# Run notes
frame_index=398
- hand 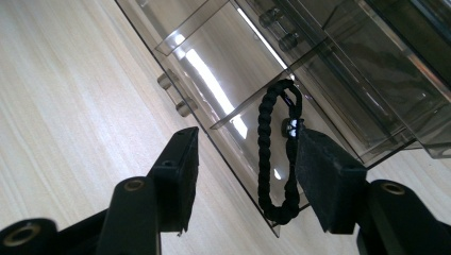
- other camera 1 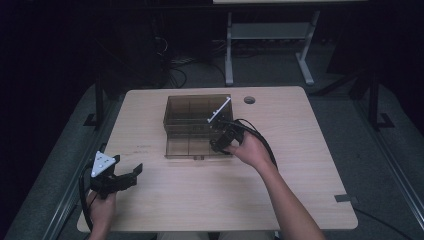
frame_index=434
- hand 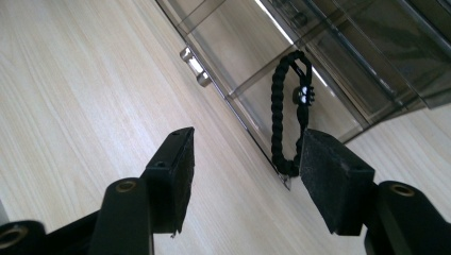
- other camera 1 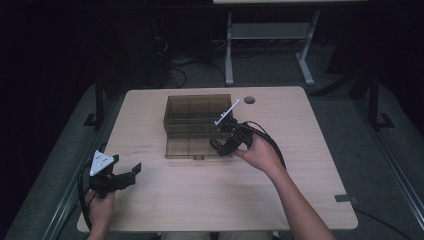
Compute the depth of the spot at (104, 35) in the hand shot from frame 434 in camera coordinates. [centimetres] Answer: approximately 23.0 cm
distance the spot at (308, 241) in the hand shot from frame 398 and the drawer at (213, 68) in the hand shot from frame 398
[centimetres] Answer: approximately 15.7 cm
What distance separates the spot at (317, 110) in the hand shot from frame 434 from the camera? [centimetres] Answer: approximately 19.8 cm
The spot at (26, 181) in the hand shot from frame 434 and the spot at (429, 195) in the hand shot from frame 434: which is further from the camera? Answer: the spot at (26, 181) in the hand shot from frame 434
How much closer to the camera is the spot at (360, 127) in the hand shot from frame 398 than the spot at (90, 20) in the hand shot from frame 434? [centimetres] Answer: 5.4 cm
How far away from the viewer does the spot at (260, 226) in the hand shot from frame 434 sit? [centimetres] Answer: approximately 18.8 cm
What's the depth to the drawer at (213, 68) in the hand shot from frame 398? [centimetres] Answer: approximately 19.7 cm
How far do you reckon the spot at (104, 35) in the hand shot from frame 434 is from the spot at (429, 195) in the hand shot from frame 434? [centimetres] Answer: approximately 32.1 cm
